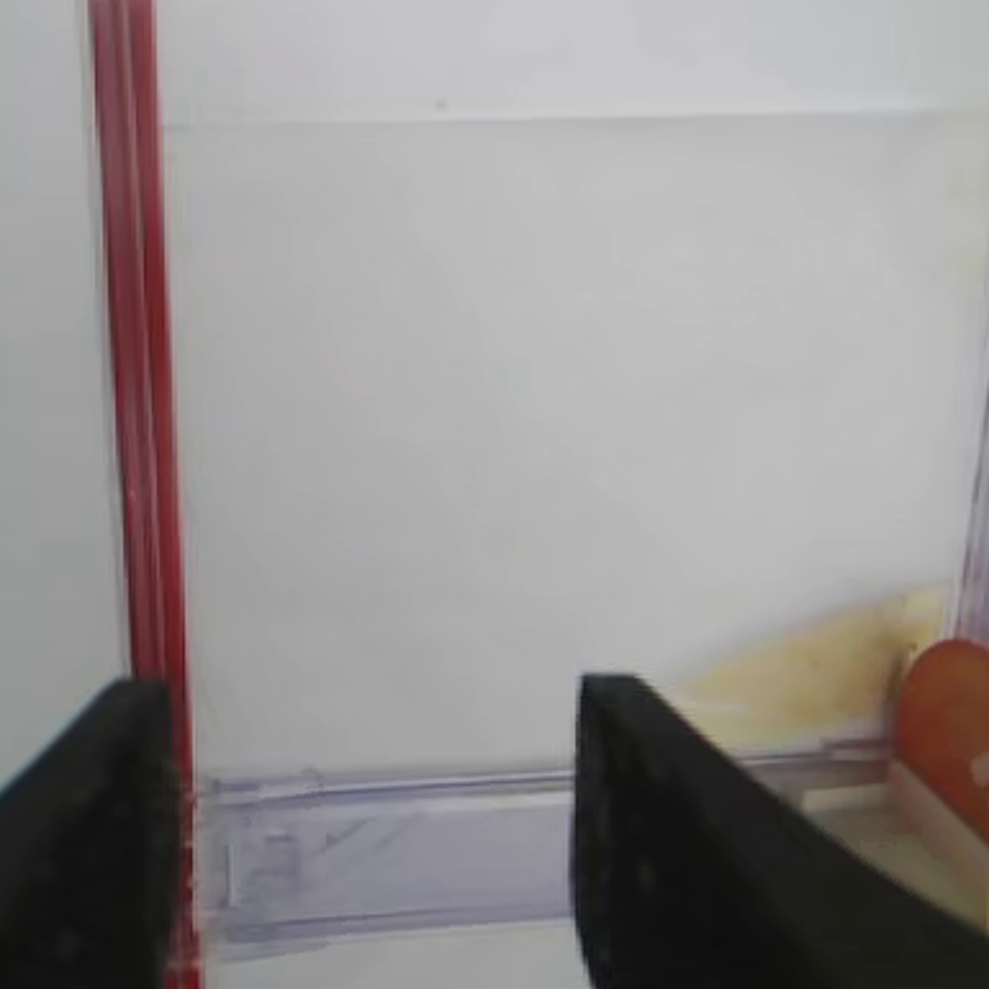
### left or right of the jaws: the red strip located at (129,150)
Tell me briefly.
Measured against the claw, the red strip located at (129,150) lies left.

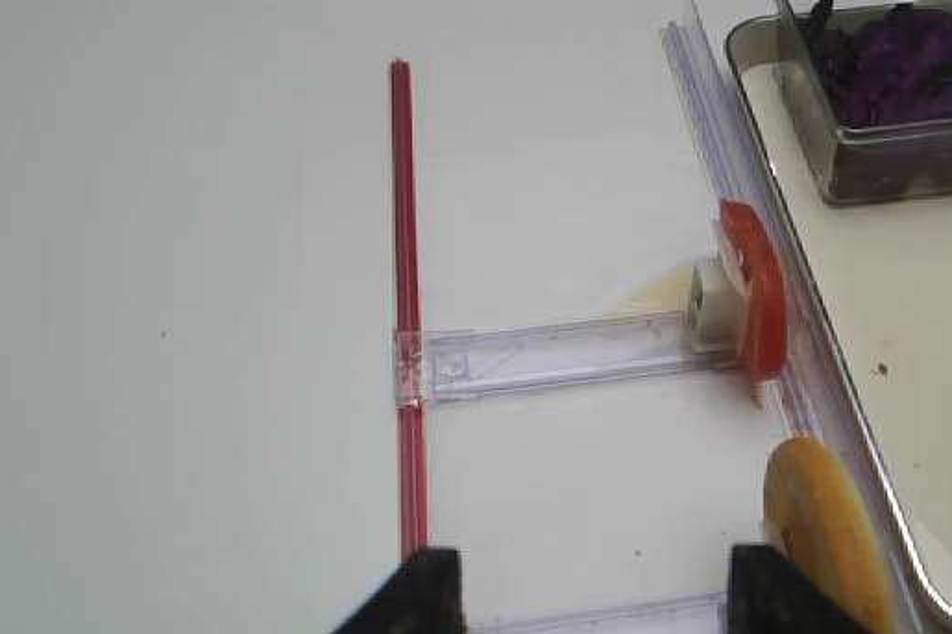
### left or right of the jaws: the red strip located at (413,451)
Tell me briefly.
Measured against the claw, the red strip located at (413,451) lies left.

